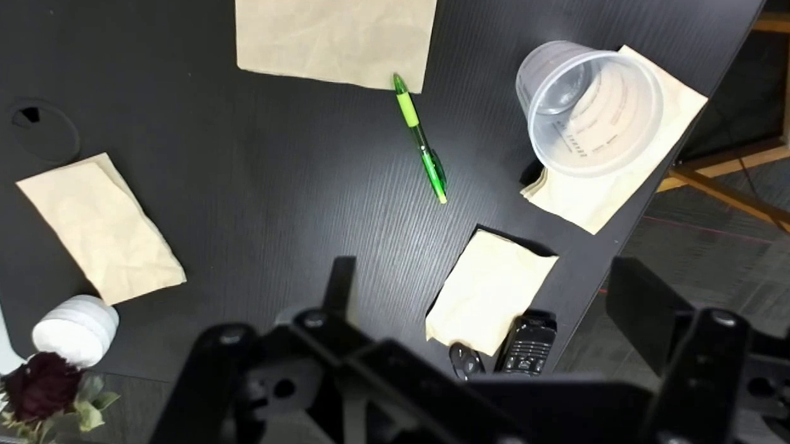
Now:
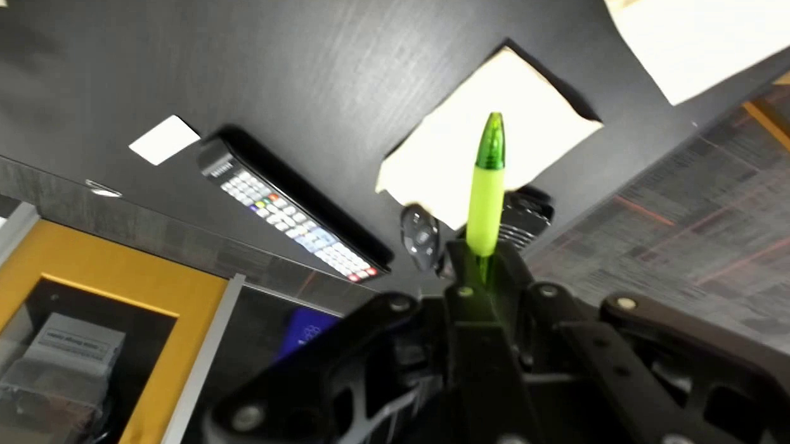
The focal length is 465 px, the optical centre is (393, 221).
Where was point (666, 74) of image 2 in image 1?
[579, 219]
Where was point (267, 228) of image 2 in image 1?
hidden
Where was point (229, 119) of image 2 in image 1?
hidden
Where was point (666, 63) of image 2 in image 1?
[575, 213]
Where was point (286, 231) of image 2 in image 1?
hidden
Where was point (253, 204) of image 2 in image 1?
hidden
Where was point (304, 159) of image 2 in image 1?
[371, 330]
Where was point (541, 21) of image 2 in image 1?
[493, 211]
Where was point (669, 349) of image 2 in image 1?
on the gripper
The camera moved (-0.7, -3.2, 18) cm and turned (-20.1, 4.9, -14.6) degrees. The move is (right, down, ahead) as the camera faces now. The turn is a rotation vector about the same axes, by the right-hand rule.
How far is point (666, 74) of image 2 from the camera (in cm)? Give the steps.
Same point in image 1: (579, 219)
Lens distortion: small
Corrected for the turn = (579, 219) rotated by (20.1, -4.9, 14.6) degrees = (557, 98)
Parallax in x = 557 - 666 = -109 px
Pixels from centre = 557 - 393 = 164 px
Depth = (focal length × move right - pixels from centre × move ahead) / parallax = (465 × (-0.7) - 164 × 18) / (-109) = (-325.5 - 2952) / (-109) = -3277.5 / (-109) = 30.1 cm
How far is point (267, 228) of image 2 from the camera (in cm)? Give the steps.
Same point in image 1: hidden, so can't triangulate
Depth by eye ≈ 49.6 cm
